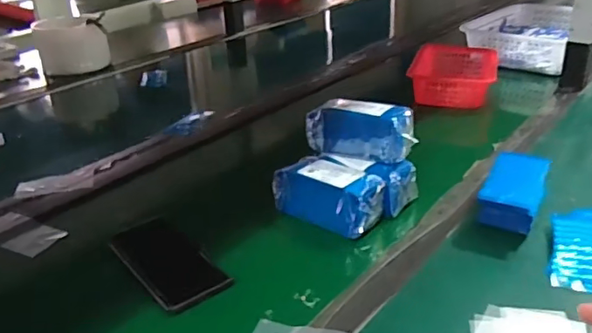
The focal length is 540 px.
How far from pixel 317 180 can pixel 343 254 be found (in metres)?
0.093

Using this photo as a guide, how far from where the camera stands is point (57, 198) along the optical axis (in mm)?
725

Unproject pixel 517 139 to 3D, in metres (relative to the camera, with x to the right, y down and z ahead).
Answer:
(0.339, -0.041, 0.830)

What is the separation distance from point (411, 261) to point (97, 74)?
3.127 feet

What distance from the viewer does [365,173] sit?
2.187ft

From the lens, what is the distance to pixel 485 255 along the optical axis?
23.60 inches

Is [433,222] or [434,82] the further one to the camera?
[434,82]

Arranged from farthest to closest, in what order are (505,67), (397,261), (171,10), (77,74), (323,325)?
(171,10), (77,74), (505,67), (397,261), (323,325)

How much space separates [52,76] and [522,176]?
3.442 ft

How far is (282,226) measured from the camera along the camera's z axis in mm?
680

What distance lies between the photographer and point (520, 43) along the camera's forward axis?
1.127 metres

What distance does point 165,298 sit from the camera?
547mm

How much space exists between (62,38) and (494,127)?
95.1cm

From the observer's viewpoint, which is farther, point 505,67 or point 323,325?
point 505,67

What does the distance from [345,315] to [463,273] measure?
0.145 m

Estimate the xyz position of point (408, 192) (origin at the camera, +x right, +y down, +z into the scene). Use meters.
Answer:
(0.141, 0.032, 0.681)

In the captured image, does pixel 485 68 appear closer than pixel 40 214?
No

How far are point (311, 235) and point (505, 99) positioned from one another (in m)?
0.687

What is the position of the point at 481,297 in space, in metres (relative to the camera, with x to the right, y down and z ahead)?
(0.186, 0.132, 0.544)

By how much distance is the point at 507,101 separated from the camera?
114.4 centimetres

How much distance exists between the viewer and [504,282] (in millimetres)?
567

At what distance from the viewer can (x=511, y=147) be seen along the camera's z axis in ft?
2.678

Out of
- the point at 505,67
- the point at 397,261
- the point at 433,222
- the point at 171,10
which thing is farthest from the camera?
the point at 171,10
